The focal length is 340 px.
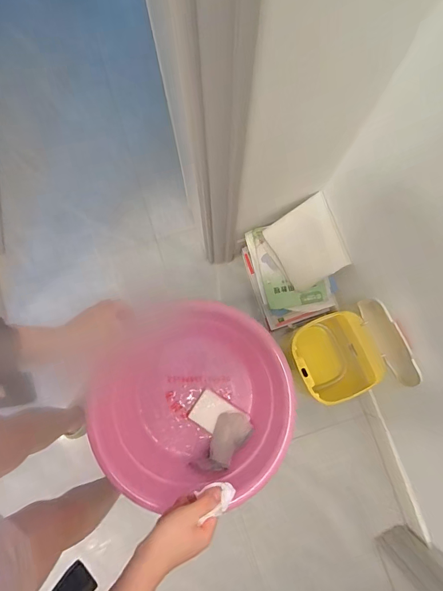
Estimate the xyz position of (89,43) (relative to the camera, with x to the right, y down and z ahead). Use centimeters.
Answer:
(-48.5, -92.6, 126.0)

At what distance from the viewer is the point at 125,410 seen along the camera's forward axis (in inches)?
27.69

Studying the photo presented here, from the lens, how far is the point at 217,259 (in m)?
1.233

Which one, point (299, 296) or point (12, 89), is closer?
point (299, 296)

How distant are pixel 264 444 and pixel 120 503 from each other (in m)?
0.766

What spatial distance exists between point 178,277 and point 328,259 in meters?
0.538

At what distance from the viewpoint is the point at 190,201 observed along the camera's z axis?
114.0cm

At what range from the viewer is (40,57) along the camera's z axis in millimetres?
1297

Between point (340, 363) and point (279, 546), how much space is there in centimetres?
66.3

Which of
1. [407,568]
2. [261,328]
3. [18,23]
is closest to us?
[261,328]

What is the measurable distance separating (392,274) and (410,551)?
0.834 metres

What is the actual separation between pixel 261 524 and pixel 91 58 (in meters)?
1.749

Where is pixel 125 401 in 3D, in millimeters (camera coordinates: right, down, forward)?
(-196, 218, 703)

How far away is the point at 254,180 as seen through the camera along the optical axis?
0.973 m

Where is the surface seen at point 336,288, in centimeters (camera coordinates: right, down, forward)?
(35.6, -2.2, 106.5)

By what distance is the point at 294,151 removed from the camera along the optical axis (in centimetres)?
86.8

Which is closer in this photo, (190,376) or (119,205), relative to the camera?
(190,376)

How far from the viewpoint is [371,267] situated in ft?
3.413

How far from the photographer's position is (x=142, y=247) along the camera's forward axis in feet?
4.138

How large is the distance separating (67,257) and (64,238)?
71 mm

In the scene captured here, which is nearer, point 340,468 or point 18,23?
point 340,468

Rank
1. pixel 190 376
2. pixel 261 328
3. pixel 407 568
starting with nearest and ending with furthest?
pixel 261 328, pixel 190 376, pixel 407 568

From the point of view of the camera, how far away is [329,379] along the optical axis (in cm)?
95.0
